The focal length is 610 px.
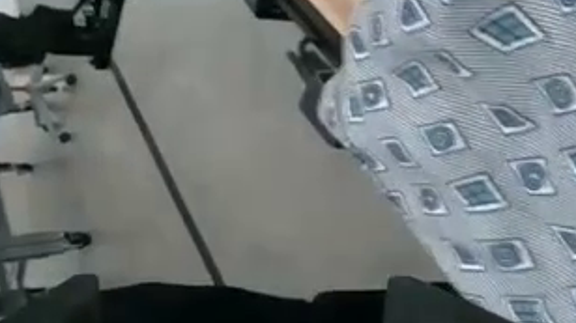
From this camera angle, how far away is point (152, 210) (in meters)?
2.751

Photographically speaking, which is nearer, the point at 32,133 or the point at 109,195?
the point at 109,195

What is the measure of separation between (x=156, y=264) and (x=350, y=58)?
2.556 m

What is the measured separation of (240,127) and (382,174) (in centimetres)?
183.2

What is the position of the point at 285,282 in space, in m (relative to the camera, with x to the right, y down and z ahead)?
(-0.015, 0.394, 1.974)

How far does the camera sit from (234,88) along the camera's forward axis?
2.160 meters

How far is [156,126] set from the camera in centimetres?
267.8

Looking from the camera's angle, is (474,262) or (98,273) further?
(98,273)

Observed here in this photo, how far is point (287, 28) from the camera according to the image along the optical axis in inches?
75.07

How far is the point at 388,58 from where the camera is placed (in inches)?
11.43

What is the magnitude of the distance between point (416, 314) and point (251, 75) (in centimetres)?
200.5

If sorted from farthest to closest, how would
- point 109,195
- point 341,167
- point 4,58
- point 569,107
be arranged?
1. point 109,195
2. point 341,167
3. point 4,58
4. point 569,107

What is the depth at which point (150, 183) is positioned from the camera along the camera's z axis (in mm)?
2758

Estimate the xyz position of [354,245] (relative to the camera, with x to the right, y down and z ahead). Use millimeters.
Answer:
(175, 233, 1713)

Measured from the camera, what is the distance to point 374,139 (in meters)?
0.316

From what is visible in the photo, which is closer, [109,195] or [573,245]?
[573,245]

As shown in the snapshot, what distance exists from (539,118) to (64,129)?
3845 millimetres

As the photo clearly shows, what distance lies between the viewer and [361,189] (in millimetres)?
1677

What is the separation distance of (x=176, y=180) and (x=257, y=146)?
2.023ft

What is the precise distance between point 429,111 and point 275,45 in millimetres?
1714

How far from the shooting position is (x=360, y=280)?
5.572 feet

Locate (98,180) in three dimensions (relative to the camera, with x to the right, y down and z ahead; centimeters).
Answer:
(-106.8, 10.3, 329.8)

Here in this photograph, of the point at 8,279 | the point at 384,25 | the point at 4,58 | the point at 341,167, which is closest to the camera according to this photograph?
the point at 384,25
